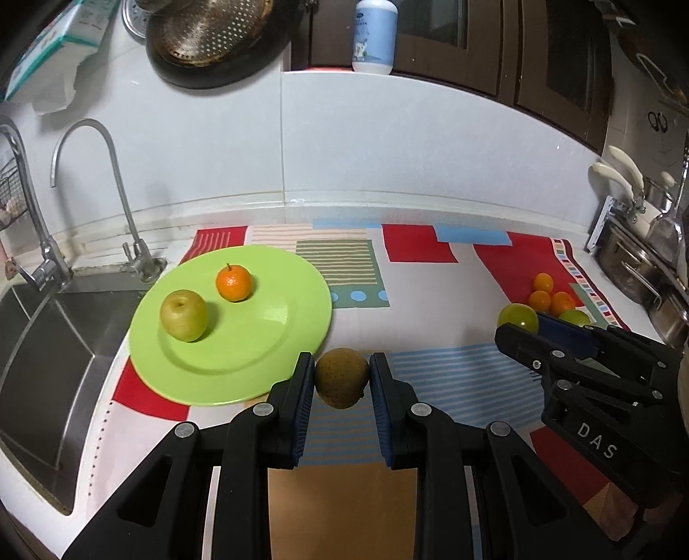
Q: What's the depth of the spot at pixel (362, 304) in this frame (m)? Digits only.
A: 0.286
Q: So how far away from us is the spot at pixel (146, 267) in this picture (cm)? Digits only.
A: 32.4
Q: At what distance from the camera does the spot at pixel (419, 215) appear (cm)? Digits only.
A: 40.4
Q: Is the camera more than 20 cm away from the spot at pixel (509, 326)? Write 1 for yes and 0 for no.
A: 0
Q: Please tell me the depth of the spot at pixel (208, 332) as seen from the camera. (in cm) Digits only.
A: 24.1
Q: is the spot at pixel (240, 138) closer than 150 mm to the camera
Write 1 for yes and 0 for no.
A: 0
